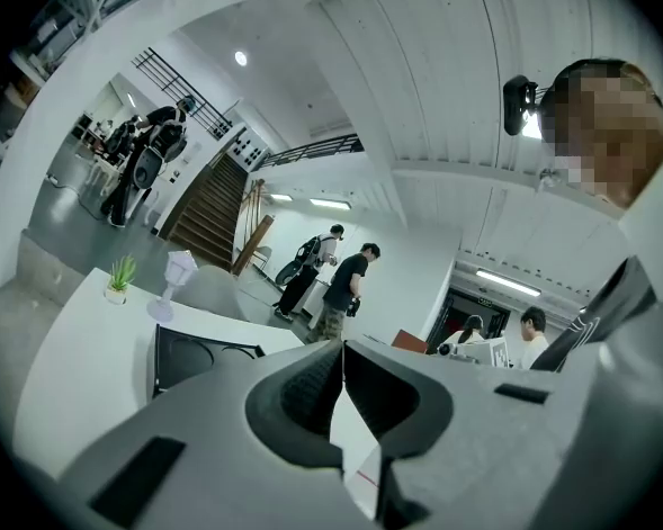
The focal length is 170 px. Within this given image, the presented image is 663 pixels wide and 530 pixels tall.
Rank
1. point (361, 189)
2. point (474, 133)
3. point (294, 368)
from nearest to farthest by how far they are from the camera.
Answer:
point (294, 368)
point (474, 133)
point (361, 189)

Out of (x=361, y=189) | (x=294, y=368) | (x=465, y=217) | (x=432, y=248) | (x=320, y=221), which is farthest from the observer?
(x=320, y=221)

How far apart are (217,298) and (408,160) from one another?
2358 millimetres

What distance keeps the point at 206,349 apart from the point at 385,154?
7.341ft

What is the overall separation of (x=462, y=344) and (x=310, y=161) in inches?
150.16

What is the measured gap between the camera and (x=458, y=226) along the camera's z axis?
2.295 metres

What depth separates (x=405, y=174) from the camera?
180.4cm

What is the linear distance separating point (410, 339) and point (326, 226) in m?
2.822

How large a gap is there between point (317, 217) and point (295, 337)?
3536 millimetres

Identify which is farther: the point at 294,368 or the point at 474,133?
the point at 474,133

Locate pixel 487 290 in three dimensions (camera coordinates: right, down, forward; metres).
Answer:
(3.512, 0.620, 2.980)

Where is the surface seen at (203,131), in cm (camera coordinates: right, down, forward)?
(-362.6, -368.3, 331.8)

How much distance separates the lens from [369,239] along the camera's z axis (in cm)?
312.5

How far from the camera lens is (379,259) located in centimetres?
286.6

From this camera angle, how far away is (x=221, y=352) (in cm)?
29.5

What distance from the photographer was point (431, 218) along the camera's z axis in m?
2.549

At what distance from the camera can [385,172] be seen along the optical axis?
1.941m

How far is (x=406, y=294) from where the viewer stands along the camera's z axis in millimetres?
2431

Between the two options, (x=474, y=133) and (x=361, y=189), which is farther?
(x=361, y=189)

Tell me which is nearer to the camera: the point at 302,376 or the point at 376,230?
the point at 302,376

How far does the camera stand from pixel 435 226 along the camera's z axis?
2586mm

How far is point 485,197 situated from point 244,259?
381.3 centimetres

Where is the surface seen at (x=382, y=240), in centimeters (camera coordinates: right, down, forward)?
(92.3, -45.1, 299.6)
